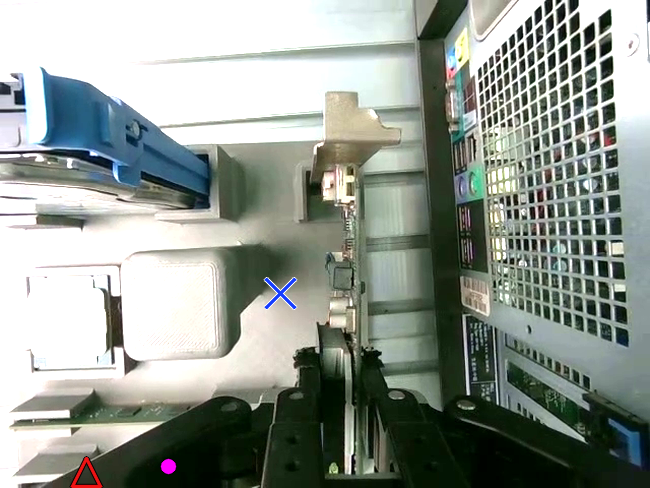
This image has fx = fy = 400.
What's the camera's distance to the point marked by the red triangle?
2.9 in.

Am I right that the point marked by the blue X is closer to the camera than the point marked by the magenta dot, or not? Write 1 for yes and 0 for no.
0

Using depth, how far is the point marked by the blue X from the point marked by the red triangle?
6.7 in.

